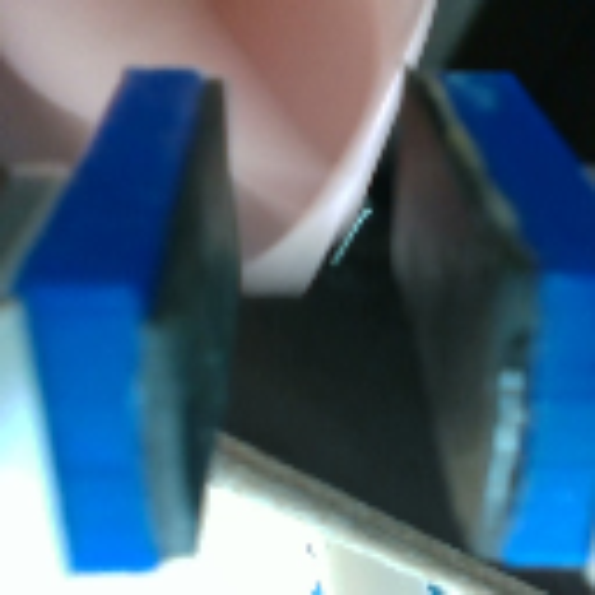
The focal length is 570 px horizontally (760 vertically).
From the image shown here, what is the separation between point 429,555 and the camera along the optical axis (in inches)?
7.10

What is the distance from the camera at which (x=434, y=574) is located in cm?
18.1
